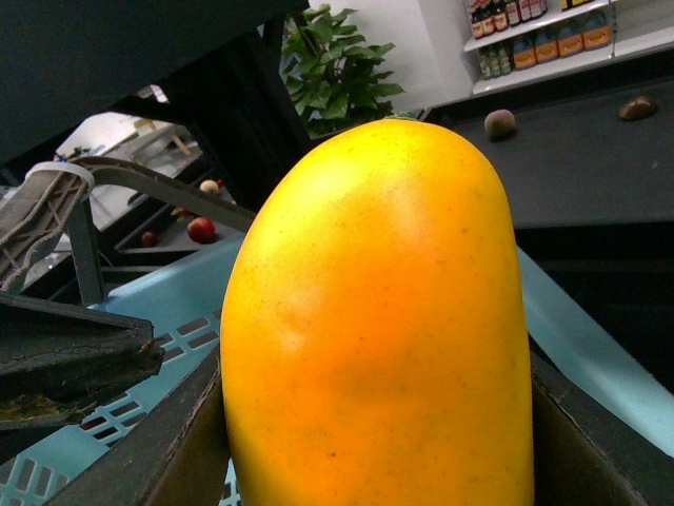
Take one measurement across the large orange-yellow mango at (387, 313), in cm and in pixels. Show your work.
Physical size ≈ 5.5 cm
Endpoints: (222, 316), (524, 311)
Size in pixels = sqrt((524 - 222)^2 + (316 - 311)^2) = 302 px
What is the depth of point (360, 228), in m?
0.066
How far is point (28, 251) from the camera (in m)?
0.154
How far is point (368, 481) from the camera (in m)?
0.063
